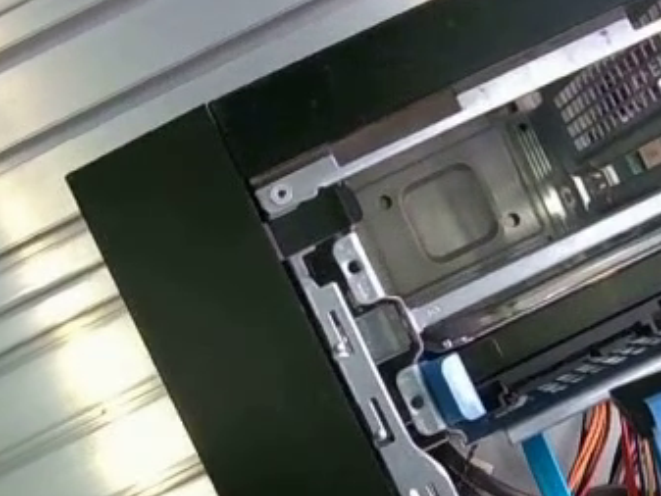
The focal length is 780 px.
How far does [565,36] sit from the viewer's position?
182 mm

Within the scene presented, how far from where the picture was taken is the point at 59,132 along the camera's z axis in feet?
1.165

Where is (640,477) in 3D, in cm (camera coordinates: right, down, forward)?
(11.9, 8.8, 28.8)

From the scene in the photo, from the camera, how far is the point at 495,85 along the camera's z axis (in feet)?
0.607

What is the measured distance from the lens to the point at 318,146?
0.178 metres

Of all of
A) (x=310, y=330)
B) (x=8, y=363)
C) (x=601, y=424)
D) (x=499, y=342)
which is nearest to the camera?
(x=310, y=330)

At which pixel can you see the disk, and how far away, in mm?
(593, 359), 195 mm

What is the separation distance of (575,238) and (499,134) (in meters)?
0.169

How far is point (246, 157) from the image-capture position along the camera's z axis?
176mm

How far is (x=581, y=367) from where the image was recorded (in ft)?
0.640

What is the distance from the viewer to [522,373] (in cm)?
19.3

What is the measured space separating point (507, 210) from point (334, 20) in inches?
4.55

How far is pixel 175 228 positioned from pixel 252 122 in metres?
0.029

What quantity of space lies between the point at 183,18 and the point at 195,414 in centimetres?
23.8

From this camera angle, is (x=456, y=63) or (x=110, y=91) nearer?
(x=456, y=63)

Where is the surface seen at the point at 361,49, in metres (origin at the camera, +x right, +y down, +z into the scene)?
(0.007, -0.043, 0.178)

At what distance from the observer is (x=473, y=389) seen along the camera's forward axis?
0.625 feet

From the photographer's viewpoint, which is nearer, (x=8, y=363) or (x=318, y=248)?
(x=318, y=248)
